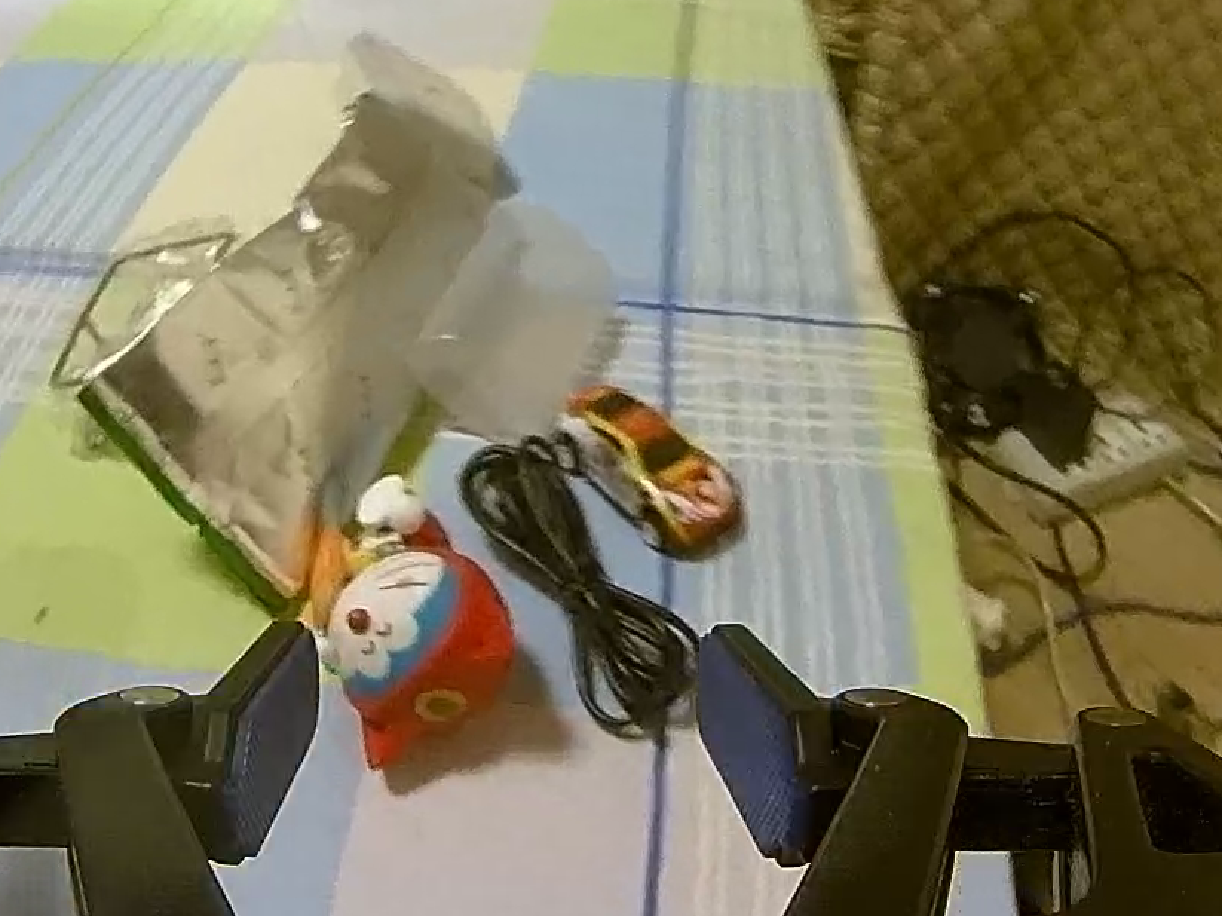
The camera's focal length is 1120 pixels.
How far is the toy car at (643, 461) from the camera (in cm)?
35.5
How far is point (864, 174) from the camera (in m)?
0.765
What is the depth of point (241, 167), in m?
0.481
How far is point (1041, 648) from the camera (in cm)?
66.4
